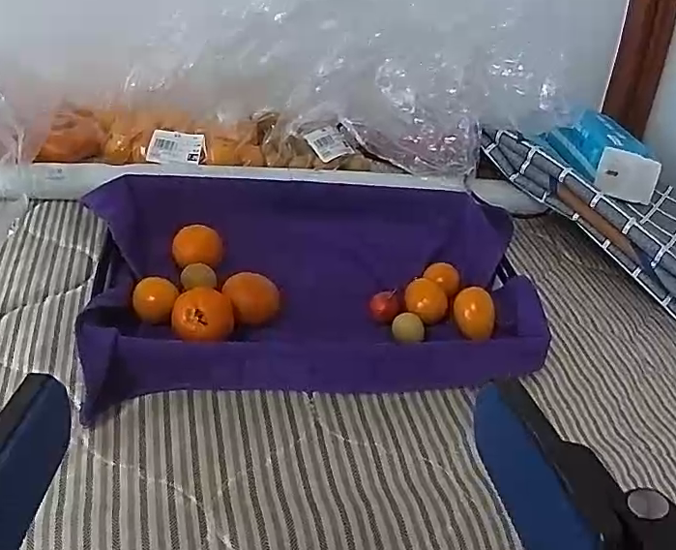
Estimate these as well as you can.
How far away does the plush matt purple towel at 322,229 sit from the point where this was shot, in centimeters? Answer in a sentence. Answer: In camera coordinates, the plush matt purple towel at 322,229 has a depth of 53.3 centimeters.
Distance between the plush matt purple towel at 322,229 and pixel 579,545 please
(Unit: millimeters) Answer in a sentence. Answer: The distance separating the plush matt purple towel at 322,229 and pixel 579,545 is roughly 469 millimeters.
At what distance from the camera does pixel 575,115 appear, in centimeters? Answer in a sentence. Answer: Relative to the camera, pixel 575,115 sits at a depth of 68.7 centimeters.
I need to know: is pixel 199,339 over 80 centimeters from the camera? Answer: Nope.
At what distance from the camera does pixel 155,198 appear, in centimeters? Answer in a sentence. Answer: The z-distance from the camera to pixel 155,198 is 50.2 centimeters.
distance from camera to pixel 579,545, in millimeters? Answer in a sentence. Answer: In camera coordinates, pixel 579,545 has a depth of 73 millimeters.
